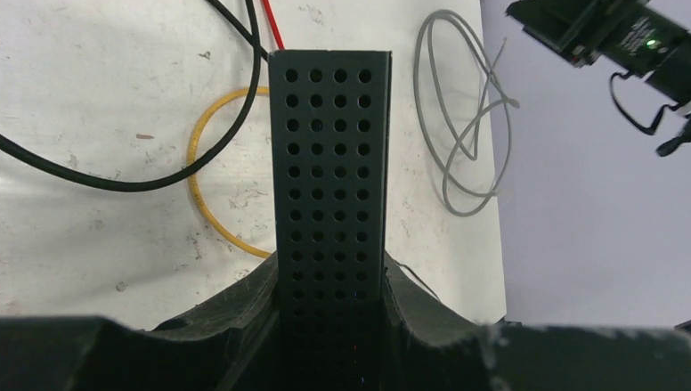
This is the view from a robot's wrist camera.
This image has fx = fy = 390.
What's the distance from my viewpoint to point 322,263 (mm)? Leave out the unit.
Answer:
94
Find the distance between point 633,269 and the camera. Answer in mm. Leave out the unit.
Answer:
715
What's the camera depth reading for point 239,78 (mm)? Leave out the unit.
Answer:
357
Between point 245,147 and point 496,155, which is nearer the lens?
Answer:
point 245,147
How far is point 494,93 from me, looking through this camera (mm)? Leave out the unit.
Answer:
859
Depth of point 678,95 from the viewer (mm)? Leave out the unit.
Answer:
387
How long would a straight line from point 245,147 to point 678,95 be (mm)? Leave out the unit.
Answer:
434
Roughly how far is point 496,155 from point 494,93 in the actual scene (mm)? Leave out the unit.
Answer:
136
